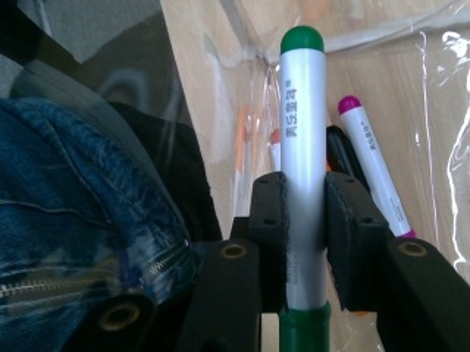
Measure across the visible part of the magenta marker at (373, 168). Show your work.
Actual size ~ 1.4 cm
Edges: (363, 172), (385, 164)
Size in pixels = sqrt((385 - 363)**2 + (172 - 164)**2) = 23 px
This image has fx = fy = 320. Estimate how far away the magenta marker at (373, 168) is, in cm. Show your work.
Depth = focal length * actual size / size in pixels = 320 * 1.4 / 23 = 19.5 cm
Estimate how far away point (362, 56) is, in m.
0.20
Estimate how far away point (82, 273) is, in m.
0.20
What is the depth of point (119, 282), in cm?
23.2
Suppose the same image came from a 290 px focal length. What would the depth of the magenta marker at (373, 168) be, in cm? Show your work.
Depth = focal length * actual size / size in pixels = 290 * 1.4 / 23 = 17.7 cm
